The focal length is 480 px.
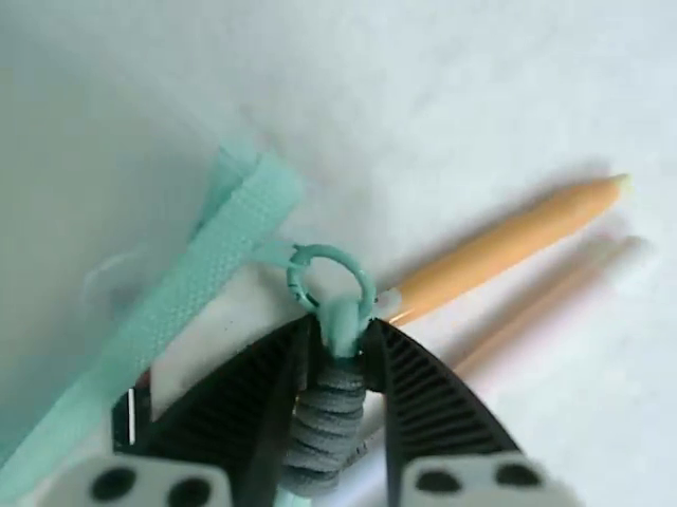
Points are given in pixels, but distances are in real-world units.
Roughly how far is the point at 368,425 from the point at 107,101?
11.3cm

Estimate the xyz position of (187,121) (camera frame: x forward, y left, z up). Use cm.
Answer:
(11.9, 4.0, 3.3)

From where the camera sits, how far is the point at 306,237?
5.10 inches

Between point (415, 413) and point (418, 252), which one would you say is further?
point (418, 252)

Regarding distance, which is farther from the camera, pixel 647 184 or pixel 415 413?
pixel 647 184

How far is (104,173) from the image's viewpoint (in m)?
0.116

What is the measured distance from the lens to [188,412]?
92 millimetres

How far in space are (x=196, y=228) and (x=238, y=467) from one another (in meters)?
0.064

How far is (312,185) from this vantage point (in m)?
0.126

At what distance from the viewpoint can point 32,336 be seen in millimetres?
128

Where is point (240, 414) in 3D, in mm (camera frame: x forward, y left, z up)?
(91, 21, -31)

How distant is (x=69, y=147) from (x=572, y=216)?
0.130m

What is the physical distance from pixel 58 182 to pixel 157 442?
2.73 inches

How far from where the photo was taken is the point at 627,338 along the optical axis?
14.5 centimetres

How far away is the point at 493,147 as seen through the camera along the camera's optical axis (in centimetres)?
12.8

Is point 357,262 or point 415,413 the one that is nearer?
point 415,413

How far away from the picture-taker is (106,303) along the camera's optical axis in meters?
0.127
